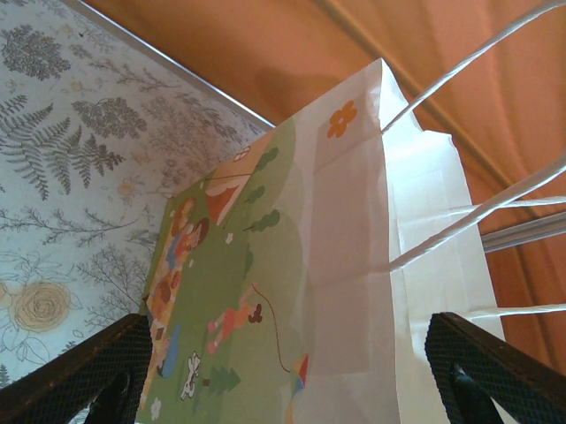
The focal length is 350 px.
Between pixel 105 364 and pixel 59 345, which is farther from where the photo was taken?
pixel 59 345

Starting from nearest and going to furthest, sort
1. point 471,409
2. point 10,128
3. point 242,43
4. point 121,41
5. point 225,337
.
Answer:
point 471,409
point 225,337
point 10,128
point 121,41
point 242,43

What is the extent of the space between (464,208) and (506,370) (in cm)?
21.3

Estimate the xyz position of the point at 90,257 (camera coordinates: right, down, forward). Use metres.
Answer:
(-0.175, 0.042, 0.311)

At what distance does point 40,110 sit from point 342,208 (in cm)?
31.6

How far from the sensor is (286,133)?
0.827ft

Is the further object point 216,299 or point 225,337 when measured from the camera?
point 216,299

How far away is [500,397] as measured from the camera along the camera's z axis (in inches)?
2.55

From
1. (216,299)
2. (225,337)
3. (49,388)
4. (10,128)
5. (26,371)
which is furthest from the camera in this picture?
(10,128)

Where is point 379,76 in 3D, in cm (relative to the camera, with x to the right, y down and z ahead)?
(5.7, -8.0, 20.4)

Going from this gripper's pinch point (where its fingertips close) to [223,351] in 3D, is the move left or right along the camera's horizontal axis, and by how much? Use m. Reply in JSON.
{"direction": "left", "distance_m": 0.037}

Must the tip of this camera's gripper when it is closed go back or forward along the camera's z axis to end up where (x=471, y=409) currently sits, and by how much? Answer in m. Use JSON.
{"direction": "back", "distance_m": 0.017}

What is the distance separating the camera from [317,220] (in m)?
0.189

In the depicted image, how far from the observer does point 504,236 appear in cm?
83.4

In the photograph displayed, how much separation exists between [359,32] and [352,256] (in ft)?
1.274

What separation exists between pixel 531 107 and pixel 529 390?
620mm

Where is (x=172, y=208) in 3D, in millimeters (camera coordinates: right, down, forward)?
(-120, -3, 371)

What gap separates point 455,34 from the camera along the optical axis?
44.2 cm

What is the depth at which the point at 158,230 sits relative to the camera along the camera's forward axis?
364mm

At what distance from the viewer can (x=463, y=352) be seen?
76mm

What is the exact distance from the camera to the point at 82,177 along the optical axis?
0.331 meters

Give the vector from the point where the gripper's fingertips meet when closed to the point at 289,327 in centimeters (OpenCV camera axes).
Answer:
(0.1, 2.5, 7.5)

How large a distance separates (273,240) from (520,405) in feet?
0.522

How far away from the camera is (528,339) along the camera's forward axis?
0.733 metres

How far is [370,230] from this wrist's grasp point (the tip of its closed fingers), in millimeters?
79

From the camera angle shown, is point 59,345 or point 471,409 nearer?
point 471,409

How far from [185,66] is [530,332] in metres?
0.857
